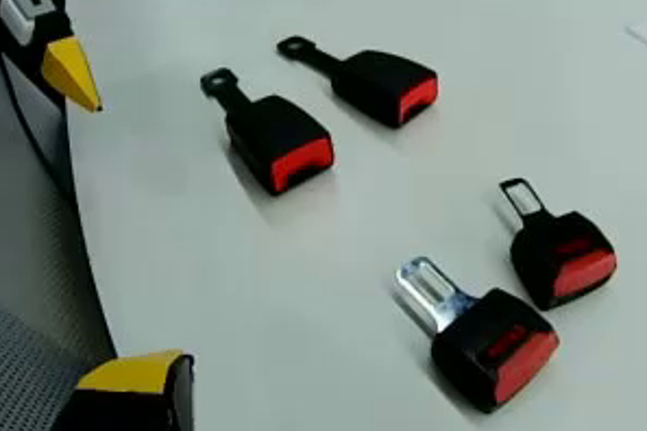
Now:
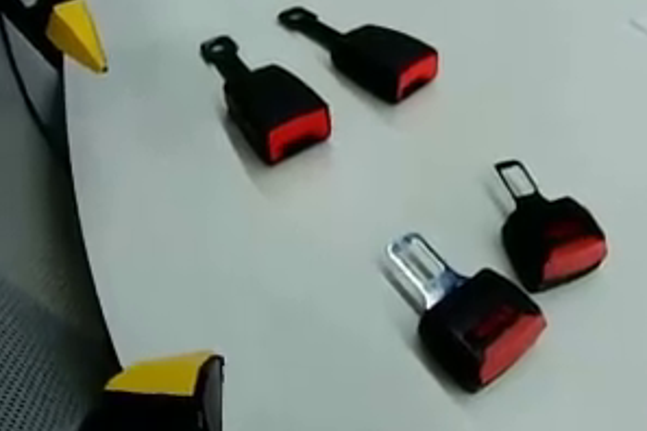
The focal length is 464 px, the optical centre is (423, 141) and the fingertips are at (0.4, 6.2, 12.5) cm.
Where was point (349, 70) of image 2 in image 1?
[350, 97]
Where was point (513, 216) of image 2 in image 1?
[520, 234]
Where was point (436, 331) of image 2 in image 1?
[449, 354]
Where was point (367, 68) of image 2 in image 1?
[368, 94]
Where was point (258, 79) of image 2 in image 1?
[259, 110]
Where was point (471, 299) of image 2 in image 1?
[482, 320]
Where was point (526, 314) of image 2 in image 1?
[538, 332]
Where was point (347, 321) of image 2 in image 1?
[359, 346]
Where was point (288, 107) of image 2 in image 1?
[291, 137]
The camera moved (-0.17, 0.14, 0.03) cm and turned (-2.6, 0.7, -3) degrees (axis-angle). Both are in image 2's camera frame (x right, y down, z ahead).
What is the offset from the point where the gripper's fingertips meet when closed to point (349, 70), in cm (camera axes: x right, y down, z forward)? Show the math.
Same point in image 1: (350, 97)
Lens distortion: small
With the camera's turn undone = (350, 97) rotated by (2.6, -0.7, 3) degrees = (347, 72)
Disparity in x = 347 - 349 = -2 px, too small to triangulate
Depth by eye ≈ 35.4 cm
Right of the camera = (x - centre x) * depth / focal length = (349 - 423) * 35.4 / 464 = -5.6 cm
Down from the camera = (y - centre y) * depth / focal length = (70 - 141) * 35.4 / 464 = -5.4 cm
Offset = (right, down, depth) - fingertips = (-5.6, -5.4, 35.4) - (0.4, 6.2, 12.5) = (-6.0, -11.6, 22.9) cm
Between the fingers? no
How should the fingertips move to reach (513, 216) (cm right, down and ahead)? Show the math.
Same point in image 1: (520, 234)
Lens distortion: small
With the camera's turn undone = (520, 234) rotated by (2.6, -0.7, 3) degrees = (509, 217)
Disparity in x = 509 - 513 = -4 px, too small to triangulate
Depth by eye ≈ 26.8 cm
Right of the camera ≈ 5.3 cm
Down from the camera ≈ 4.5 cm
Offset = (right, down, depth) - fingertips = (5.3, 4.5, 26.8) - (0.4, 6.2, 12.5) = (4.9, -1.7, 14.3) cm
Between the fingers? no
